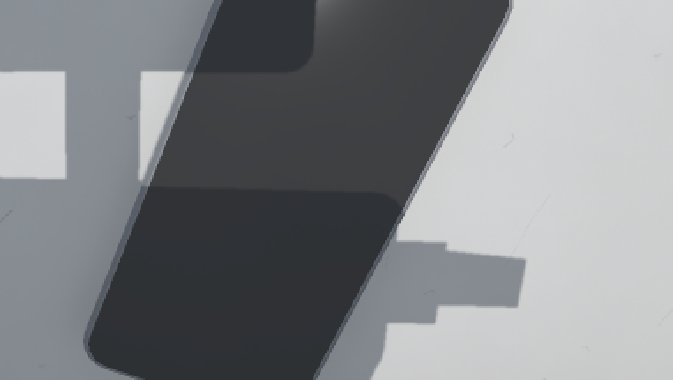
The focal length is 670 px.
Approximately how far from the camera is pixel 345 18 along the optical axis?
0.593 ft

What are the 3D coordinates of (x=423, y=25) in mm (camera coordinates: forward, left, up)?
(184, -23, 44)

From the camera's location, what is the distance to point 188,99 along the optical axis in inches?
7.13

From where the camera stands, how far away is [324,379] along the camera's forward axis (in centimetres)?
22.6

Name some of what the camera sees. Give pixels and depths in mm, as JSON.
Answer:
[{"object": "phone", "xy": [294, 151], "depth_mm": 190}]

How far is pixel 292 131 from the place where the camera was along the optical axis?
188 mm

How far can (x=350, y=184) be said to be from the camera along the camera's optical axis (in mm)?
196

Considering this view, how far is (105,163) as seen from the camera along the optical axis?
0.628ft

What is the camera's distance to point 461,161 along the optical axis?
208 mm

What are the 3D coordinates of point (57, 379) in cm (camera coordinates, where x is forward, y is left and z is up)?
(21.1, 9.2, -6.3)

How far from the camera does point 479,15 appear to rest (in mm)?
186

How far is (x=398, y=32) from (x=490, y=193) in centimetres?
6.0
